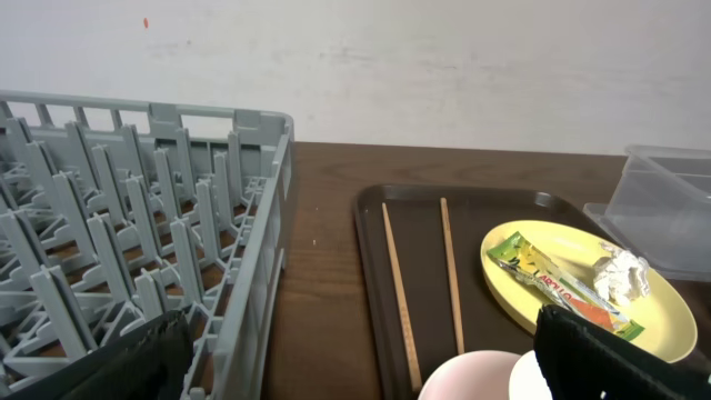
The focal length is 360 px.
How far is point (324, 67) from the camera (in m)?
0.547
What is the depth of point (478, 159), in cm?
61.3
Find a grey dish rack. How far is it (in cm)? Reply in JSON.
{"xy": [147, 216], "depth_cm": 29.6}
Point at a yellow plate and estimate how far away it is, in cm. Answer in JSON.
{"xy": [569, 245], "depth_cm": 41.1}
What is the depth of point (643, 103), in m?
0.642
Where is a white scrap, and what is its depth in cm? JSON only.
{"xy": [620, 283], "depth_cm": 33.0}
